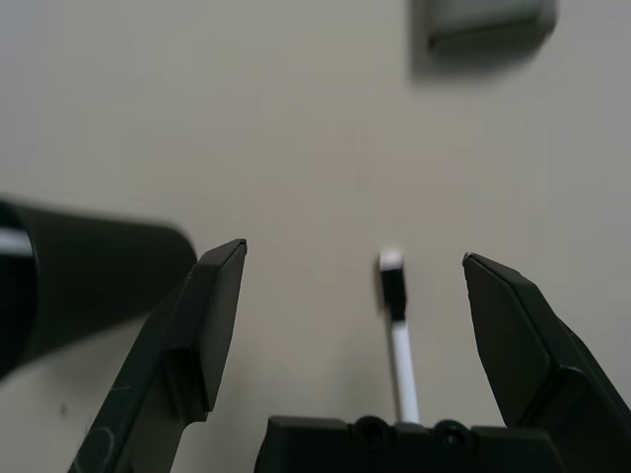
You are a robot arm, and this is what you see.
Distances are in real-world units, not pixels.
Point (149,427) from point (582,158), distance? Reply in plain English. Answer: Measured point to point, point (149,427) and point (582,158) are 23.8 cm apart.
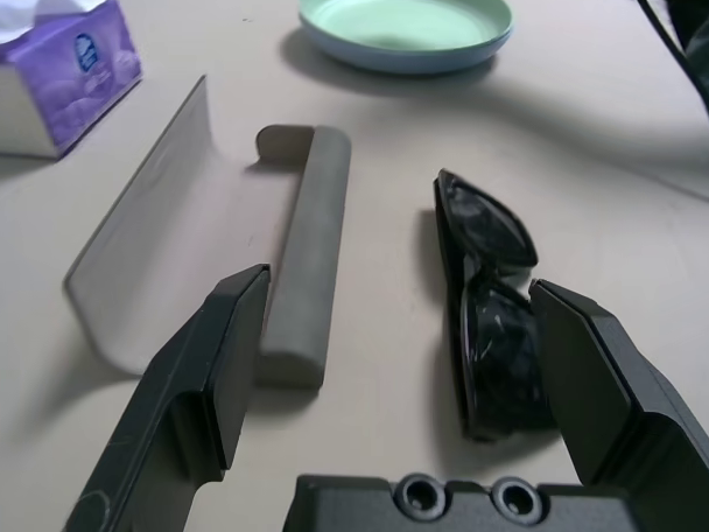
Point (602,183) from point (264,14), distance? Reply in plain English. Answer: Measured point to point, point (602,183) and point (264,14) are 37.3 cm apart.
